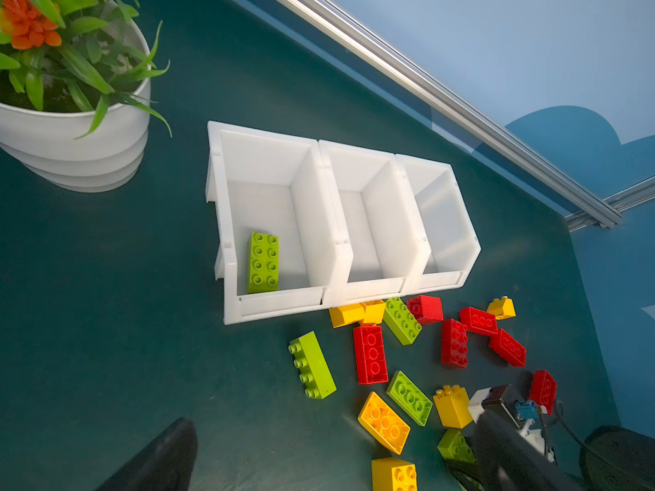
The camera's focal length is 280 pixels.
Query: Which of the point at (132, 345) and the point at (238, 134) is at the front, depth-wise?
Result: It looks like the point at (132, 345) is nearer.
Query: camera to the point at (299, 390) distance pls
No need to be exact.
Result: Maybe 29cm.
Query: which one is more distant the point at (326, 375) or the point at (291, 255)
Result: The point at (291, 255) is deeper.
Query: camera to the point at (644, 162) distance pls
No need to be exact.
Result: Estimated at 67cm.
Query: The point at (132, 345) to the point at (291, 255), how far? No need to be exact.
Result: Roughly 18cm.
